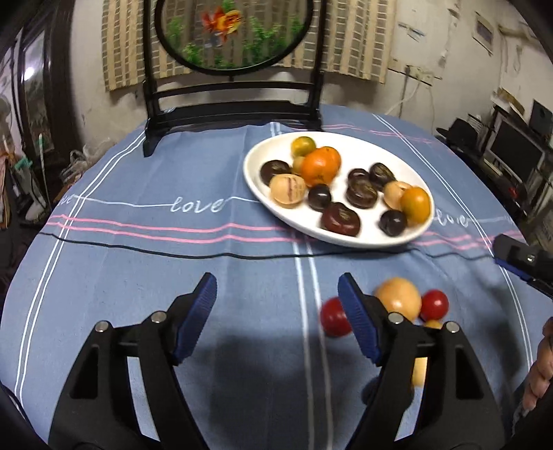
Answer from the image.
Depth estimate for pixel (360, 314), please. Roughly is fine.
=> Roughly 8 cm
Pixel (360, 314) from pixel (212, 352), distance? Roughly is fine.
=> Roughly 11 cm
Depth-wise, pixel (212, 352) or pixel (268, 150): which comes first?
=> Pixel (212, 352)
Report the depth value at pixel (339, 334). Roughly is fine.
=> Roughly 14 cm
Which one is more in the foreground, pixel (168, 234) or pixel (378, 131)?
=> Pixel (168, 234)
